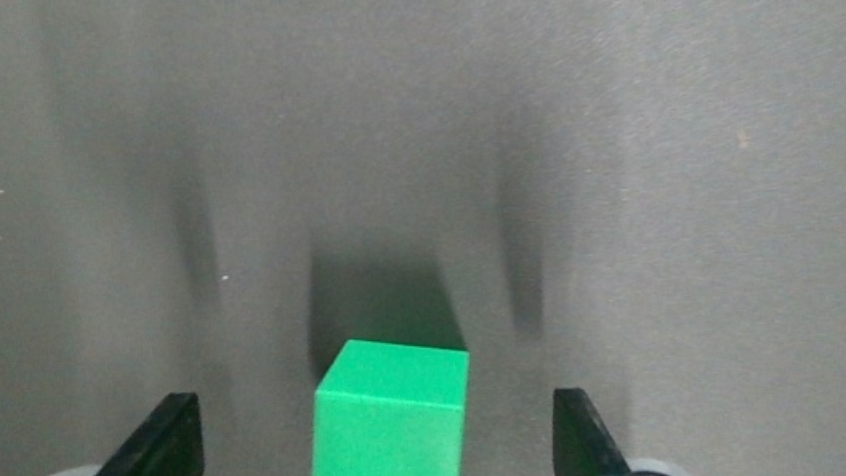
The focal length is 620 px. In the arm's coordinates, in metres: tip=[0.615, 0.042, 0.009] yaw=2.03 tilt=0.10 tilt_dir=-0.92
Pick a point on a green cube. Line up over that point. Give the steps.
Green cube: pixel (390, 401)
Spot straight below the gripper: (379, 434)
Offset right in the image ≈ 0.007 m
Offset up in the image ≈ 0.018 m
Image right, in the arm's axes = (cos(yaw), sin(yaw)) = (cos(2.03), sin(2.03)) = (-0.443, 0.896)
Image up, in the arm's axes = (-sin(yaw), cos(yaw)) = (-0.896, -0.443)
Move = offset right × image right + offset up × image up = 0.007 × (-0.443, 0.896) + 0.018 × (-0.896, -0.443) = (-0.019, -0.002) m
New position = tip + move = (0.615, 0.042) + (-0.019, -0.002) = (0.596, 0.040) m
Distance to move = √((-0.019)² + (-0.002)²) = 0.019 m
Lined up before moving (within 0.02 m)? 0.019 < 0.02, so yes
